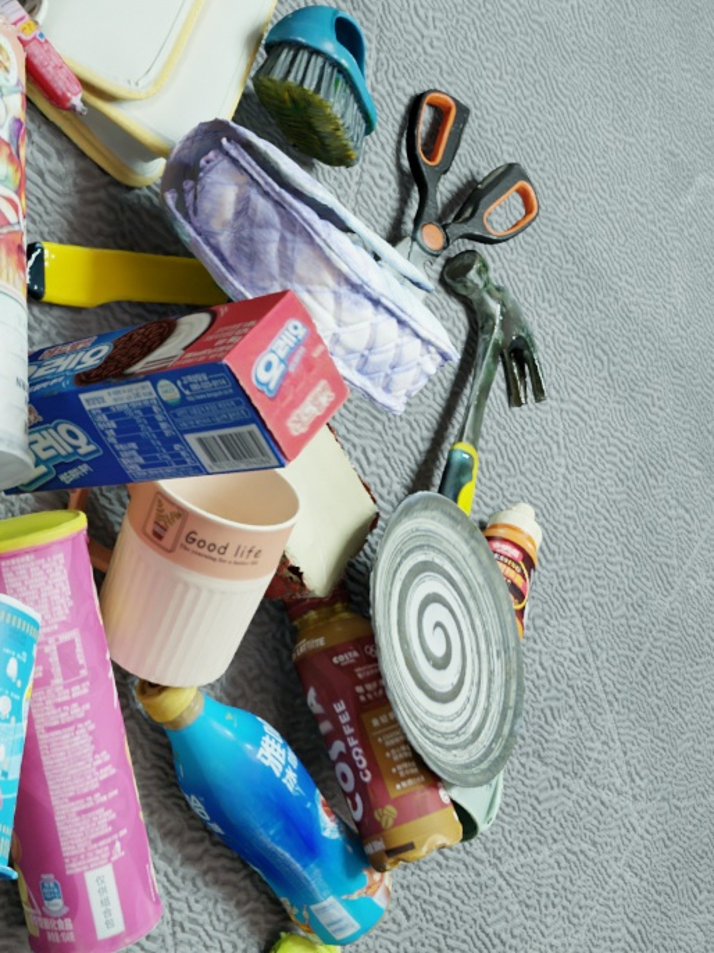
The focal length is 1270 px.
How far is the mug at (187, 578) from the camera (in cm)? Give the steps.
Edges: (196, 476), (196, 687)
Real span across the view ≈ 11.0 cm
Span in the image = 687 - 476 = 211 px
Distance from the camera = focal length * real span / span in the image = 1270 * 11.0 / 211 = 66.2 cm
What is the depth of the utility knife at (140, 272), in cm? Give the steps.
Edges: (28, 273), (226, 295)
Real span across the view ≈ 11.1 cm
Span in the image = sqrt((226 - 28)^2 + (295 - 273)^2) = 199 px
Distance from the camera = focal length * real span / span in the image = 1270 * 11.1 / 199 = 70.8 cm
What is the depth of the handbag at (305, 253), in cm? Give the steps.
Edges: (173, 148), (434, 375)
Real span across the view ≈ 19.4 cm
Span in the image = sqrt((434 - 173)^2 + (375 - 148)^2) = 346 px
Distance from the camera = focal length * real span / span in the image = 1270 * 19.4 / 346 = 71.2 cm
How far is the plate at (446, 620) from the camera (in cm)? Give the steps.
Edges: (420, 491), (474, 787)
Real span across the view ≈ 18.2 cm
Span in the image = sqrt((474 - 420)^2 + (787 - 491)^2) = 301 px
Distance from the camera = focal length * real span / span in the image = 1270 * 18.2 / 301 = 76.8 cm
